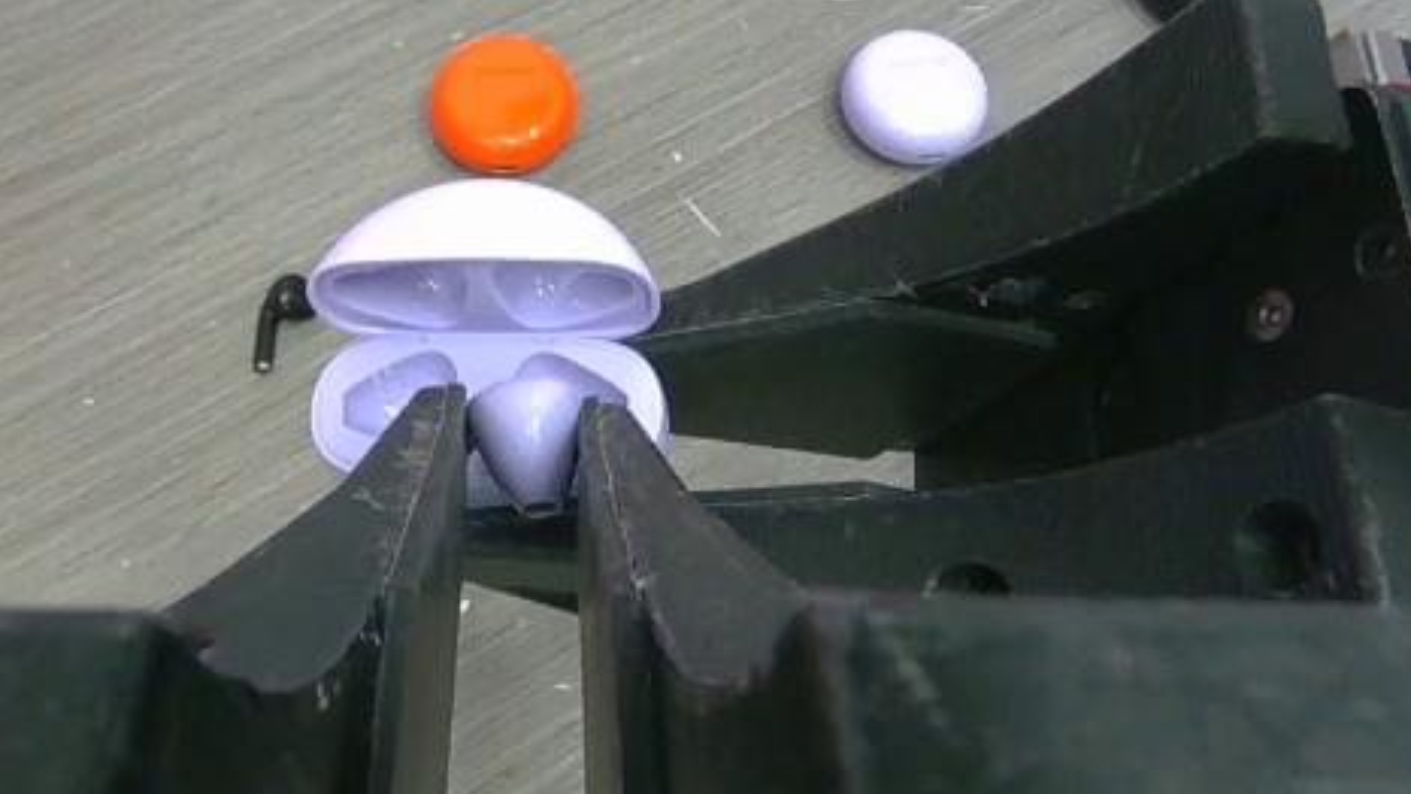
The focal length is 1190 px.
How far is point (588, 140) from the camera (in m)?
0.409
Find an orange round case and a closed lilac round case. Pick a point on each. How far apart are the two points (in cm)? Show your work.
Orange round case: pixel (504, 101), depth ≈ 39.2 cm
Closed lilac round case: pixel (915, 95), depth ≈ 39.5 cm
Gap across the image ≈ 13.7 cm
Depth gap = 39.5 - 39.2 = 0.3 cm
Straight-line distance = sqrt(gap across the image^2 + depth gap^2) = sqrt(13.7^2 + 0.3^2) = 13.7 cm
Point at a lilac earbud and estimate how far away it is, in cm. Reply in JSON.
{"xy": [531, 425], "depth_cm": 15.2}
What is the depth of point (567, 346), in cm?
16.1
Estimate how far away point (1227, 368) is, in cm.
13.0
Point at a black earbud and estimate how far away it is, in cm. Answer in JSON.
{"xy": [274, 310], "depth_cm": 37.5}
